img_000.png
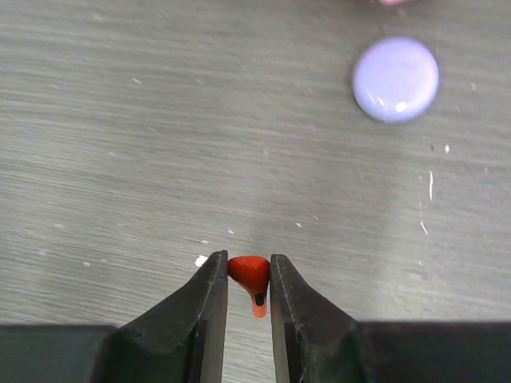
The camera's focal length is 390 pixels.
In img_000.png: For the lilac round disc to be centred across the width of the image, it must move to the left.
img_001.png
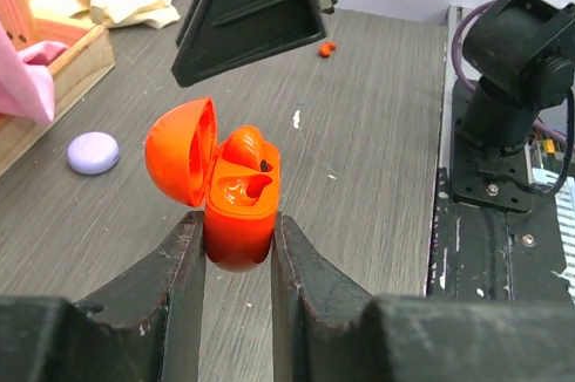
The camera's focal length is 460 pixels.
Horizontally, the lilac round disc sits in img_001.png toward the left.
